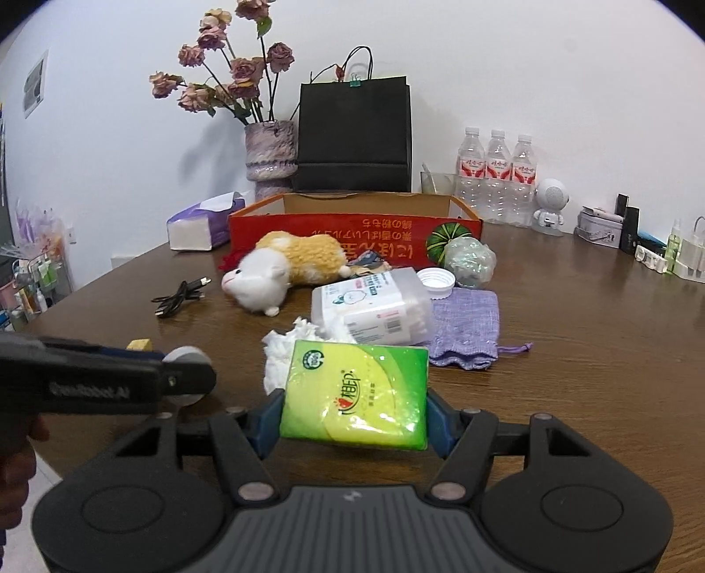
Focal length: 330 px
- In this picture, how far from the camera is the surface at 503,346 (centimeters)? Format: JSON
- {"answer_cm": 24}
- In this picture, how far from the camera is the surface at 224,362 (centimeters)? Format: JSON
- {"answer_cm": 24}
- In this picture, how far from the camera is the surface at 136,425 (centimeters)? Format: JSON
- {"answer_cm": 18}
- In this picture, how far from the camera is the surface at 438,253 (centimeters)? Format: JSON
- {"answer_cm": 39}
